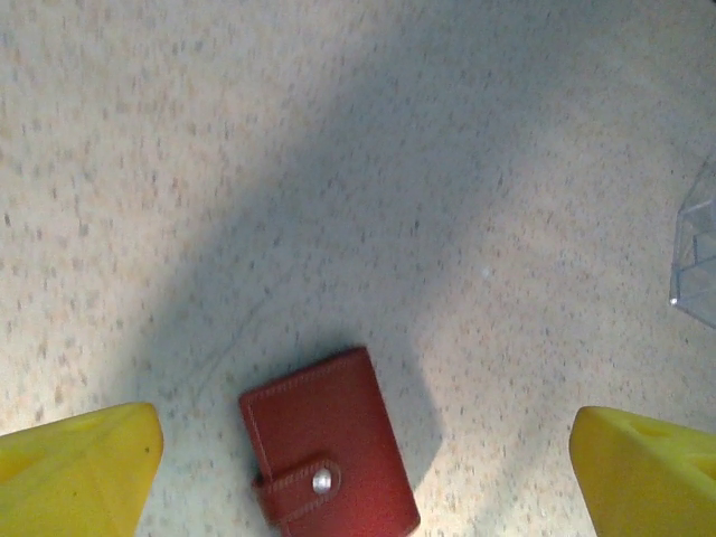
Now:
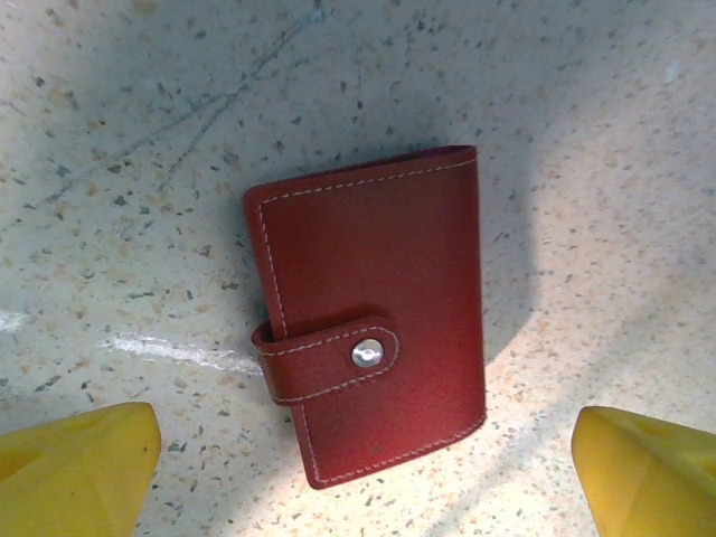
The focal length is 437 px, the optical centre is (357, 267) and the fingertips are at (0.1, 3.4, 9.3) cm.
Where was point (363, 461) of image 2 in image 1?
out of view
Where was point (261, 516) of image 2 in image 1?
out of view
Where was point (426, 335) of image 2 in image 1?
[361, 465]
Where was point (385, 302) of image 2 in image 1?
[329, 447]
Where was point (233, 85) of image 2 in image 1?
[228, 342]
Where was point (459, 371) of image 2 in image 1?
[391, 488]
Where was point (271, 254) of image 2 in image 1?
[257, 429]
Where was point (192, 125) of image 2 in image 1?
[209, 366]
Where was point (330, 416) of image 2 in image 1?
[307, 532]
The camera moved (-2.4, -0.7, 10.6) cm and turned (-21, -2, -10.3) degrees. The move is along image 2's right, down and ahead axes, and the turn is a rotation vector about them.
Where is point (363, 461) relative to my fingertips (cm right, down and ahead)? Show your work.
Same point in image 1: out of view, so can't triangulate
Depth by eye ≈ 14.9 cm
Right of the camera = (x − centre x) × depth ÷ focal length = (363 − 357) × 14.9 ÷ 437 = 0.2 cm
Down from the camera = (y − centre y) × depth ÷ focal length = (461 − 267) × 14.9 ÷ 437 = 6.6 cm
From the fingertips = (right, down, depth) − fingertips = (0.2, 6.6, 14.9) − (0.1, 3.4, 9.3) = (0.1, 3.2, 5.6) cm
Between the fingers? no
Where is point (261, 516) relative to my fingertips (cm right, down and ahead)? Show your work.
Same point in image 1: out of view, so can't triangulate
Depth by eye ≈ 16.2 cm
Right of the camera = (x − centre x) × depth ÷ focal length = (261 − 357) × 16.2 ÷ 437 = -3.6 cm
Down from the camera = (y − centre y) × depth ÷ focal length = (516 − 267) × 16.2 ÷ 437 = 9.2 cm
From the fingertips = (right, down, depth) − fingertips = (-3.6, 9.2, 16.2) − (0.1, 3.4, 9.3) = (-3.7, 5.8, 6.9) cm
Between the fingers? no
